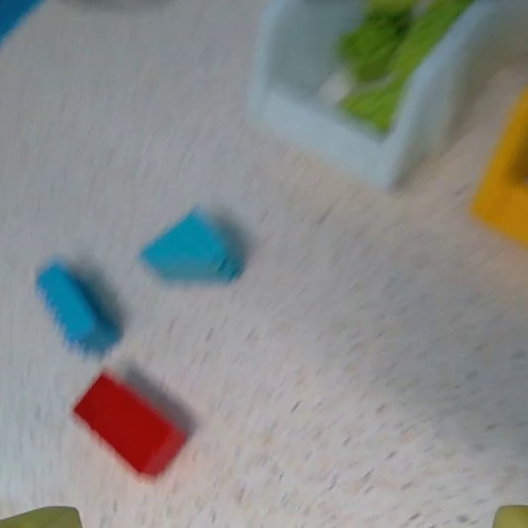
> Hey, how wide's the red brick at 129,423? [inches] Digits only.
1.2
> How far off is the red brick at 129,423 from the table at 390,449? [inches] Digits only.
5.7
> What is the true length of the red brick at 129,423, not its size in pixels? [inches] Digits only.
2.5
